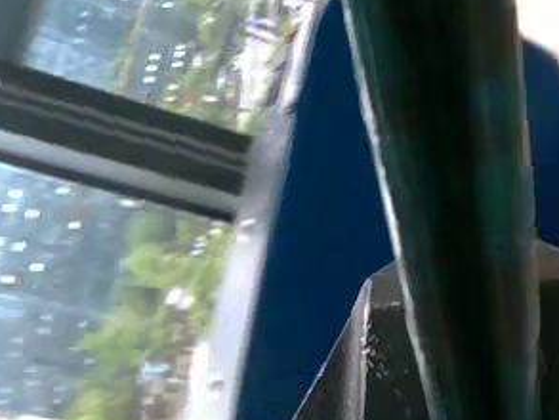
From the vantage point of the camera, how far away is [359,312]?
0.243 ft

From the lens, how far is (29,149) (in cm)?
91.8

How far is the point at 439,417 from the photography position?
58mm

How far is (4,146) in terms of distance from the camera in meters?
0.917

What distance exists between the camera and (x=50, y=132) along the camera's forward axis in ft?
2.994

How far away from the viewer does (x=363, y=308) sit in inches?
2.91

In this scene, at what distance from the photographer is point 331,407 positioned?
0.225 ft
